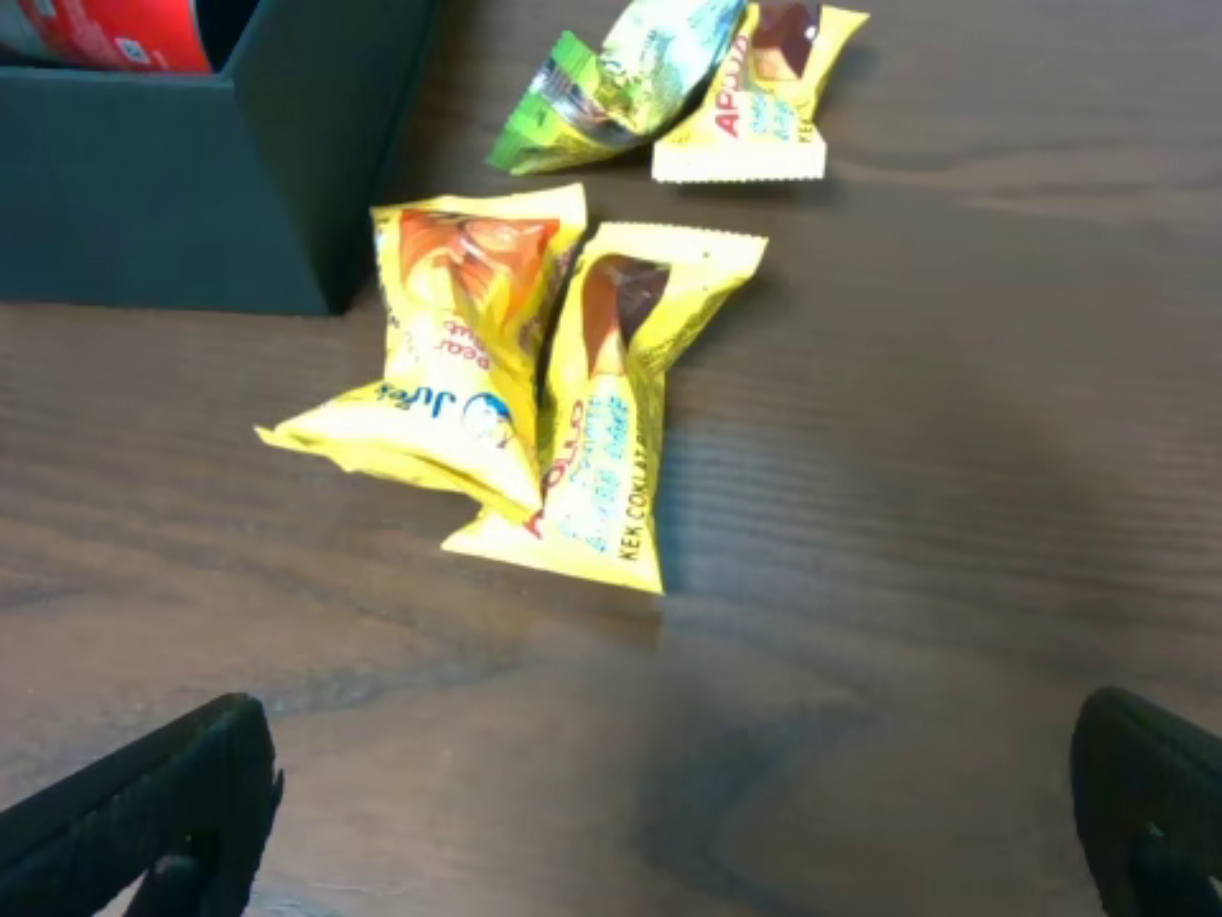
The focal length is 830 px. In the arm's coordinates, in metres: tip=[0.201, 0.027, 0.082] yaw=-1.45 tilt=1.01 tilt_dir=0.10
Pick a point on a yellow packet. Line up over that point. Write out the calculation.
Yellow packet: at (658, 271)
Going straight down, the gripper lands at: (648, 866)
Gap right in the image ≈ 0.001 m
Gap up in the image ≈ 0.140 m
Image right, in the arm's axes = (cos(yaw), sin(yaw)) = (cos(-1.45), sin(-1.45)) = (0.121, -0.993)
Image up, in the arm's axes = (-sin(yaw), cos(yaw)) = (0.993, 0.121)
Move = gap right × image right + gap up × image up = 0.001 × (0.121, -0.993) + 0.140 × (0.993, 0.121) = (0.139, 0.016) m
Target = tip + move = (0.201, 0.027) + (0.139, 0.016) = (0.340, 0.043) m
Length of the move = √(0.139² + 0.016²) = 0.140 m
Lined up before the move (within 0.02 m)? 0.140 ≥ 0.02, so no
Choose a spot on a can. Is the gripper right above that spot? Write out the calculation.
Can: at (138, 36)
Going straight down, the gripper lands at: (648, 866)
Gap right in the image ≈ -0.129 m
Gap up in the image ≈ 0.175 m
Image right, in the arm's axes = (cos(yaw), sin(yaw)) = (cos(-1.45), sin(-1.45)) = (0.121, -0.993)
Image up, in the arm's axes = (-sin(yaw), cos(yaw)) = (0.993, 0.121)
Move = gap right × image right + gap up × image up = -0.129 × (0.121, -0.993) + 0.175 × (0.993, 0.121) = (0.158, 0.149) m
Target = tip + move = (0.201, 0.027) + (0.158, 0.149) = (0.359, 0.176) m
Length of the move = √(0.158² + 0.149²) = 0.217 m
Lined up (within 0.02 m)? 0.217 ≥ 0.02, so no
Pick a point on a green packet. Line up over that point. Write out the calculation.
Green packet: at (607, 98)
Going straight down, the gripper lands at: (648, 866)
Gap right in the image ≈ -0.016 m
Gap up in the image ≈ 0.212 m
Image right, in the arm's axes = (cos(yaw), sin(yaw)) = (cos(-1.45), sin(-1.45)) = (0.121, -0.993)
Image up, in the arm's axes = (-sin(yaw), cos(yaw)) = (0.993, 0.121)
Move = gap right × image right + gap up × image up = -0.016 × (0.121, -0.993) + 0.212 × (0.993, 0.121) = (0.209, 0.042) m
Target = tip + move = (0.201, 0.027) + (0.209, 0.042) = (0.410, 0.069) m
Length of the move = √(0.209² + 0.042²) = 0.213 m
Lined up before the move (within 0.02 m)? 0.213 ≥ 0.02, so no
